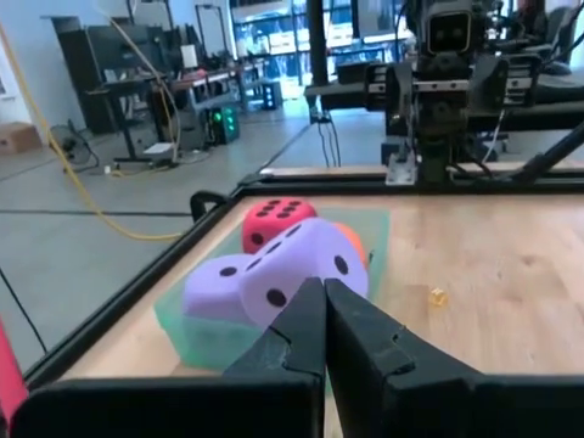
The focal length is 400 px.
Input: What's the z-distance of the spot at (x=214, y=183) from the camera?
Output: 345.1 centimetres
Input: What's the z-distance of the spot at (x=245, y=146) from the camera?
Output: 449.9 centimetres
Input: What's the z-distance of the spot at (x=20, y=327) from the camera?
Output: 182.7 centimetres
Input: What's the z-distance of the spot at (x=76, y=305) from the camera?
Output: 193.4 centimetres
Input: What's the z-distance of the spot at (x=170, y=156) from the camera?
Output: 418.7 centimetres
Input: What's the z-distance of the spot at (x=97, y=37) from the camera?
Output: 406.5 centimetres
